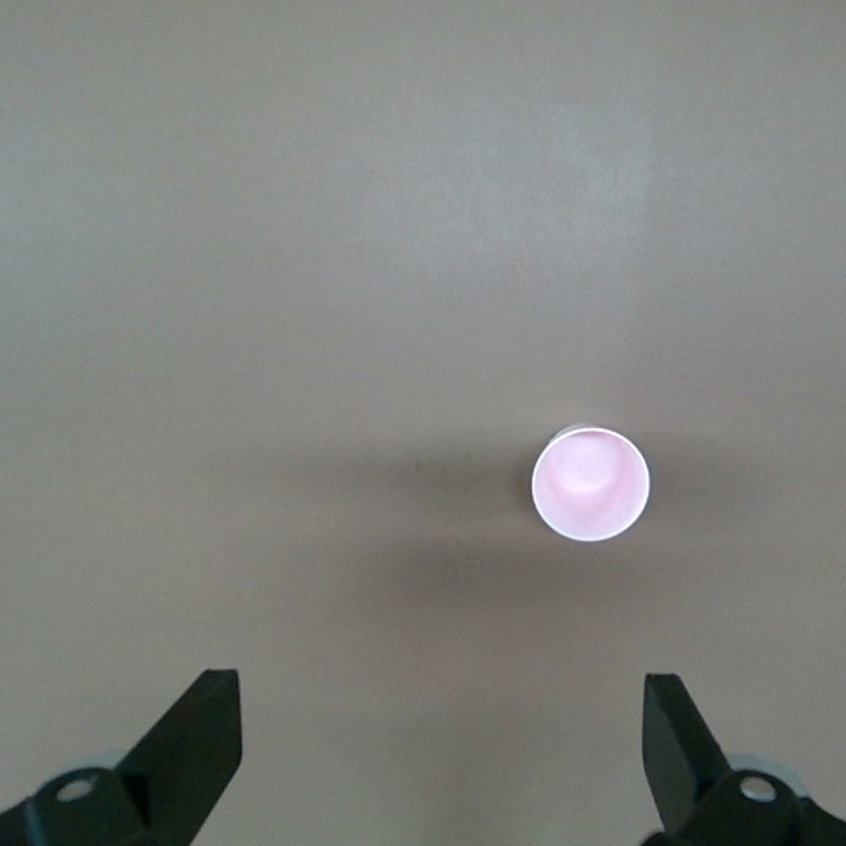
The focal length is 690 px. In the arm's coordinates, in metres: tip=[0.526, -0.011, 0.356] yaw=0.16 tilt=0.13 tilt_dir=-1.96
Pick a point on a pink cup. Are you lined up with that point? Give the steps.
Pink cup: pixel (591, 485)
Where the gripper would land: (507, 417)
Gap right in the image ≈ 0.063 m
Gap up in the image ≈ -0.050 m
Image right, in the arm's axes = (cos(yaw), sin(yaw)) = (cos(0.16), sin(0.16)) = (0.987, 0.159)
Image up, in the arm's axes = (-sin(yaw), cos(yaw)) = (-0.159, 0.987)
Move = gap right * image right + gap up * image up = 0.063 * (0.987, 0.159) + (-0.050) * (-0.159, 0.987) = (0.070, -0.039) m
Target = tip + move = (0.526, -0.011) + (0.070, -0.039) = (0.596, -0.050) m
Distance to move = sqrt(0.070^2 + (-0.039)^2) = 0.080 m
Lined up (within 0.02 m)? 0.080 >= 0.02, so no
